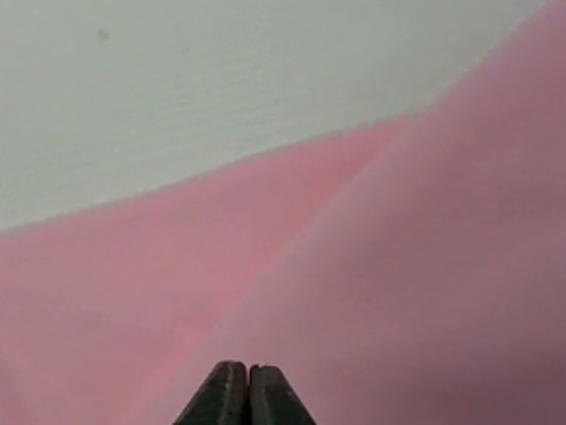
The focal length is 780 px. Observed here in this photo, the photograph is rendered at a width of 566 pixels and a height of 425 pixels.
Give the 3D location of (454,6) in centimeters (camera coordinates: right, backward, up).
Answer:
(4.9, -23.0, 5.9)

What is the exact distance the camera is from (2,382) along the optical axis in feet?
0.777

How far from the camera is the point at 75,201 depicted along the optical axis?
24.5 centimetres

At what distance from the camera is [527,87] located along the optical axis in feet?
0.722

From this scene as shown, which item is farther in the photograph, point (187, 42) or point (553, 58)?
point (187, 42)

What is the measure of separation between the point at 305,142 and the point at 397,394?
0.077m

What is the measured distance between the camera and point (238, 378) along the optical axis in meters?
0.133

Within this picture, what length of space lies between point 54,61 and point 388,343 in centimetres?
14.3

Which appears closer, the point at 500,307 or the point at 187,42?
the point at 500,307

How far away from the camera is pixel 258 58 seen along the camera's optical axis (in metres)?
0.241

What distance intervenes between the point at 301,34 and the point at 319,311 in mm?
84

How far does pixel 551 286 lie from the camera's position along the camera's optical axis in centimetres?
20.8

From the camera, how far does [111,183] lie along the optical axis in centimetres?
24.3

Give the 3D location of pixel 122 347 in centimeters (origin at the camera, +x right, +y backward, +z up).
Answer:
(-4.9, -23.0, -4.1)

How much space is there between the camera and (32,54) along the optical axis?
10.27 inches

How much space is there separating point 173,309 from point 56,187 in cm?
5.8

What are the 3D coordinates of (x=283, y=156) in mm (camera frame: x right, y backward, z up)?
(0, -232, 16)

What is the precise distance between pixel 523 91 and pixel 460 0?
3.3cm

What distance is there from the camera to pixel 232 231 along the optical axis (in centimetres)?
23.1

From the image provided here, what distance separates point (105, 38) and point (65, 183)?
5.0 cm

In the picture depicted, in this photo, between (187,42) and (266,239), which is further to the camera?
(187,42)
